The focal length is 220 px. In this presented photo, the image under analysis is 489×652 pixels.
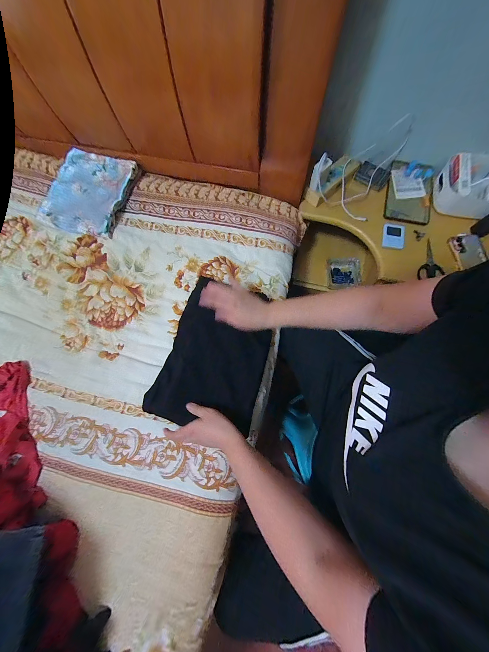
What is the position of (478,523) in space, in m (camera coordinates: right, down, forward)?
(0.161, 0.136, 0.148)

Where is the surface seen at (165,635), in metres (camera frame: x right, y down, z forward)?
(-0.141, 0.557, 0.388)

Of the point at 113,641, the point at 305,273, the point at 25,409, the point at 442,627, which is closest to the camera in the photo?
the point at 442,627

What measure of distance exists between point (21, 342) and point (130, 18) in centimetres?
69.9

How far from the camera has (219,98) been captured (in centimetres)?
44.8

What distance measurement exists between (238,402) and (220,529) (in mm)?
254

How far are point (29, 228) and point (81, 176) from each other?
20.2 centimetres

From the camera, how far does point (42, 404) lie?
0.49 m

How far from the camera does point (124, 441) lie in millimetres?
466

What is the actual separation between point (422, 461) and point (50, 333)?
2.453 ft

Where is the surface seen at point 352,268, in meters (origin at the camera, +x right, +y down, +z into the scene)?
(0.366, -0.194, 0.728)

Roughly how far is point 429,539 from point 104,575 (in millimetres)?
571

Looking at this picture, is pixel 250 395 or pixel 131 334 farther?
pixel 131 334

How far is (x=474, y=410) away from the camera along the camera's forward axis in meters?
0.18

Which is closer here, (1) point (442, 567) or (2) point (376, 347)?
(1) point (442, 567)

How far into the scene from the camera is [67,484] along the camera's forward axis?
1.486 feet

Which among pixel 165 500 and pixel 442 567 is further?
pixel 165 500

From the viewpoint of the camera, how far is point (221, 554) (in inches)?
17.17

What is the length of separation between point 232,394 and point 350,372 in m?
0.26

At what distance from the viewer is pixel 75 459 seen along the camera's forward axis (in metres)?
0.46

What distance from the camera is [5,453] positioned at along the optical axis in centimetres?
43.9

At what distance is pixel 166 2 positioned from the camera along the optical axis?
0.35 meters

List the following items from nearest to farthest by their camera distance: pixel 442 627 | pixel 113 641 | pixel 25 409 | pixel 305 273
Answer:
pixel 442 627 → pixel 113 641 → pixel 25 409 → pixel 305 273
